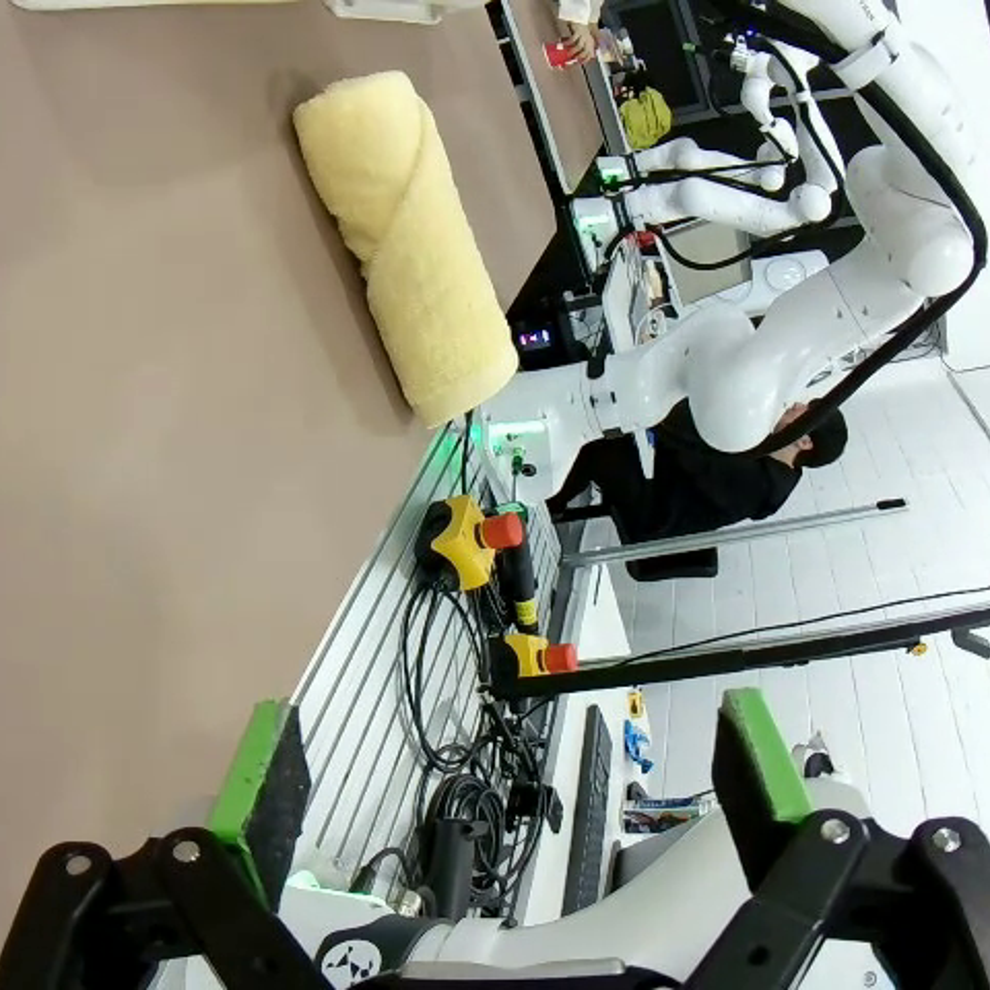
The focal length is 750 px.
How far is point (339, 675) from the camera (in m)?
0.621
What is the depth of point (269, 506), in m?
0.339
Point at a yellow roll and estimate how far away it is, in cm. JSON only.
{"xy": [403, 236], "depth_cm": 41.0}
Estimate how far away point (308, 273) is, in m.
0.397
